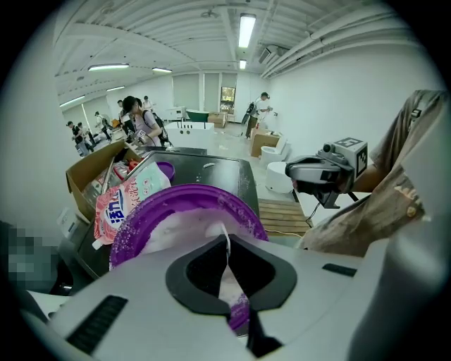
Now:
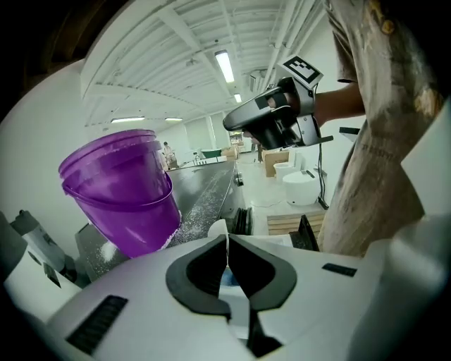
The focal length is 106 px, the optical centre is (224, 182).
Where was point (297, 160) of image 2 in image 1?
[285, 149]
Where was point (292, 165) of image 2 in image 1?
[279, 152]
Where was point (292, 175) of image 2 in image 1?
[277, 164]
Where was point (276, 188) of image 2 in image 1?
[258, 170]
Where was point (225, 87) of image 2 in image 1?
[233, 49]
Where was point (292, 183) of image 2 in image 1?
[275, 172]
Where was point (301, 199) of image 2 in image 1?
[278, 187]
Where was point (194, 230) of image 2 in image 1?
hidden
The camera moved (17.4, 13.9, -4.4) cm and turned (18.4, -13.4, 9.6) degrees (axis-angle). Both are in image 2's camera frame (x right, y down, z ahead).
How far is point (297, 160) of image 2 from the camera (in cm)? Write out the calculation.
Match in image 1: (285, 149)
Lens distortion: too large to triangulate
Estimated depth ≈ 189.9 cm
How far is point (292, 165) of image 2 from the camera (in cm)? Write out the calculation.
Match in image 1: (279, 152)
Lens distortion: too large to triangulate
Estimated depth ≈ 203.1 cm
